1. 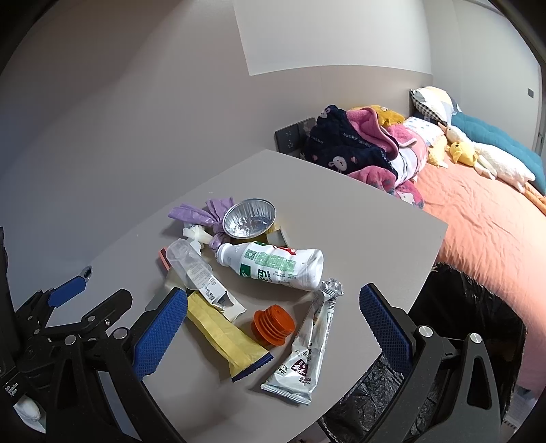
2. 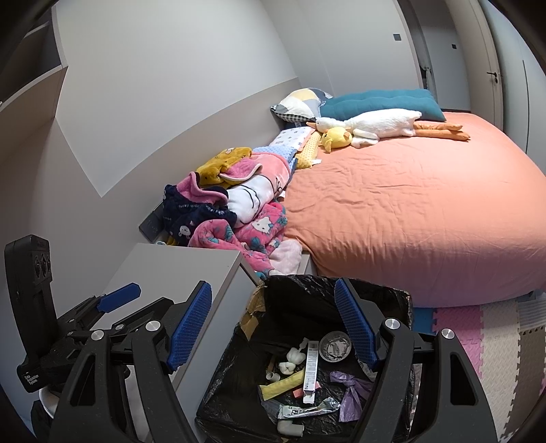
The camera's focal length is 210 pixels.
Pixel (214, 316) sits 13 in from the camera.
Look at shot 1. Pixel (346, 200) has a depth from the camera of 14 in.
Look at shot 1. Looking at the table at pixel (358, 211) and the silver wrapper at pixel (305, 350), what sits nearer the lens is the silver wrapper.
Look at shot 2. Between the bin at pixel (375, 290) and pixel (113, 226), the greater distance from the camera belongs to pixel (113, 226).
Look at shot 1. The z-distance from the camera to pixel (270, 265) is 9 in.
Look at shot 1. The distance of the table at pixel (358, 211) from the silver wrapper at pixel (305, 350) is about 9 in.
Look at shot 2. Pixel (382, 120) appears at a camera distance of 43 in.
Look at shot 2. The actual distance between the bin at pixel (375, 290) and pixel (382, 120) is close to 48 in.
